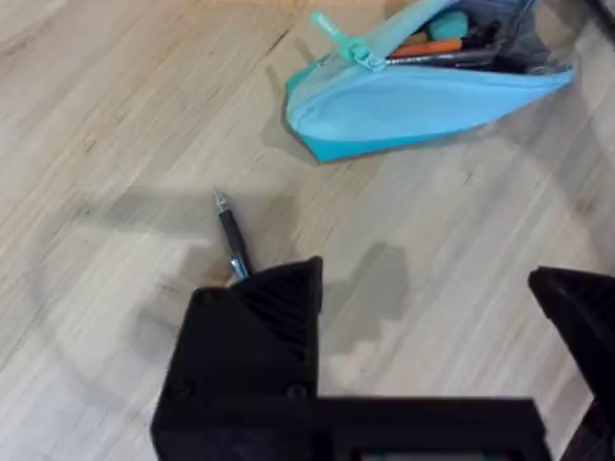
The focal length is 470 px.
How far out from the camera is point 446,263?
1.397 ft

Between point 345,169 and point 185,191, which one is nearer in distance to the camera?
point 185,191

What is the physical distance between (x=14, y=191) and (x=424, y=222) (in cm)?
33.1

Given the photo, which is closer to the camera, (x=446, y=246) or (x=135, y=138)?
(x=135, y=138)

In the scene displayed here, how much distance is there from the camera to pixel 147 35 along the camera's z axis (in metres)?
0.379

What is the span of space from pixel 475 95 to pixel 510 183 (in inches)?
5.10

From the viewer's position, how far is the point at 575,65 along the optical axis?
0.471m

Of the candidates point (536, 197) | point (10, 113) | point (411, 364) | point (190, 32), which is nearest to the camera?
point (10, 113)

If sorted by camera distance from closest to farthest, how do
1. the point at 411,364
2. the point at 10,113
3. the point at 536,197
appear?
1. the point at 10,113
2. the point at 411,364
3. the point at 536,197

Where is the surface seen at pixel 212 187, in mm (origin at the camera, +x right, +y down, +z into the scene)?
(-77, -35, 383)

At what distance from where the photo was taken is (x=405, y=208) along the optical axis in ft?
1.377

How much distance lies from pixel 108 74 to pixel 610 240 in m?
0.494

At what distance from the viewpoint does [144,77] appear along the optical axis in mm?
376

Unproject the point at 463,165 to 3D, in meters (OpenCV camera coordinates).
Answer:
(0.147, -0.061, 0.435)

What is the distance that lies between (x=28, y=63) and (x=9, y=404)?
0.825ft

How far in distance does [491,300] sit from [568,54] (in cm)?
26.5

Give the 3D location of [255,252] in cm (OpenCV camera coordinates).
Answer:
(-4.3, 1.9, 38.8)

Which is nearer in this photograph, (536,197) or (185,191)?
(185,191)

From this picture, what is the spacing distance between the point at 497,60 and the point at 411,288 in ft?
0.717

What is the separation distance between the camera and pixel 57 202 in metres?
0.358

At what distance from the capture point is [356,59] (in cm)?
31.6

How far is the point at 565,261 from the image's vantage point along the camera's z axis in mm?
455

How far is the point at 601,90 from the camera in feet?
1.563
